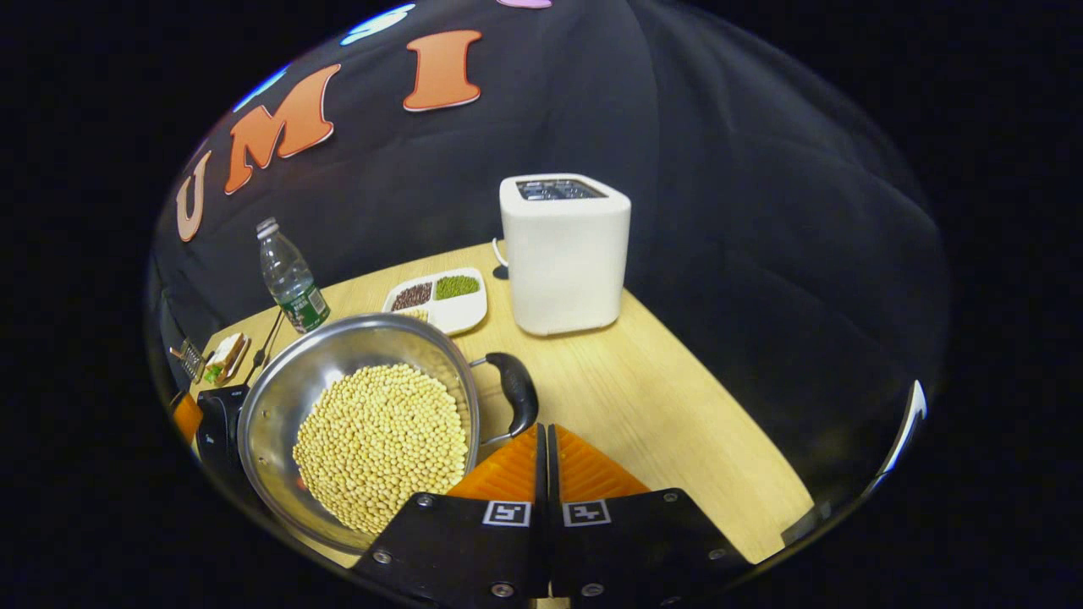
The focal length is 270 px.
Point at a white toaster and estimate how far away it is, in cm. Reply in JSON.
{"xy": [565, 214], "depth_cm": 20.4}
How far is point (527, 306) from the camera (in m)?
0.263
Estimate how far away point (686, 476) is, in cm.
14.4
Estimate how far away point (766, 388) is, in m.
0.476
